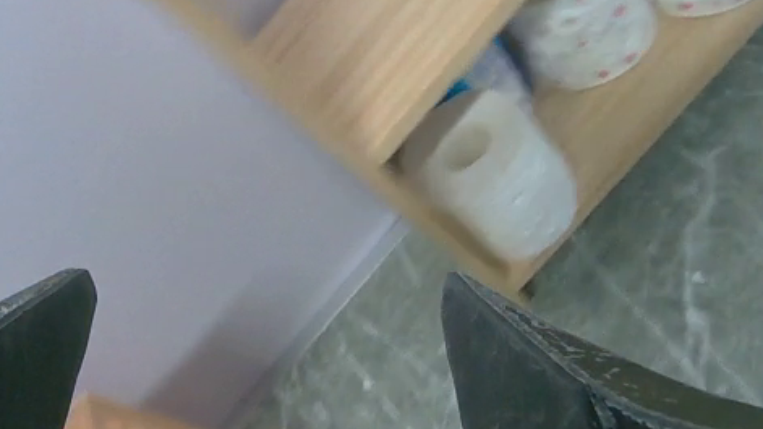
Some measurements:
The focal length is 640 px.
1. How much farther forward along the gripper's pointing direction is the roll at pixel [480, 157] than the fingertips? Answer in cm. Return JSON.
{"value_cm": 24.7}
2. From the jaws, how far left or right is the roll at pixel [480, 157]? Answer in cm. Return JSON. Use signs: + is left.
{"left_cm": -13.5}
